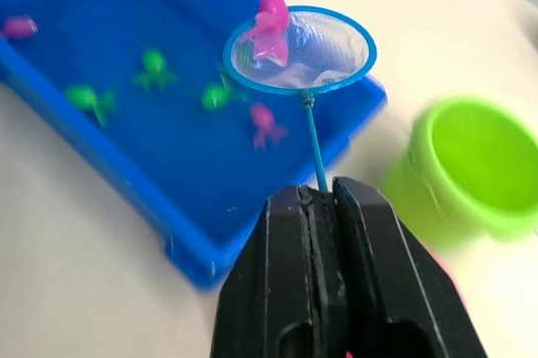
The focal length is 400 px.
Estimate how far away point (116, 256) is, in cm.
25.9
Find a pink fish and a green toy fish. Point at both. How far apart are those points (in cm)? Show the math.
Pink fish: at (262, 118), depth ≈ 32.1 cm
Green toy fish: at (83, 96), depth ≈ 29.7 cm
Offset across the image ≈ 13.5 cm
Depth offset = 32.1 - 29.7 = 2.4 cm
Total distance = √(offset across the image² + depth offset²) = √(13.5² + 2.4²) = 13.7 cm
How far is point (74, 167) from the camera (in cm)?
27.9
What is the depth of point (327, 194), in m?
0.085
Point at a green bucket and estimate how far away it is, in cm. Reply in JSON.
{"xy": [443, 201], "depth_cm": 25.7}
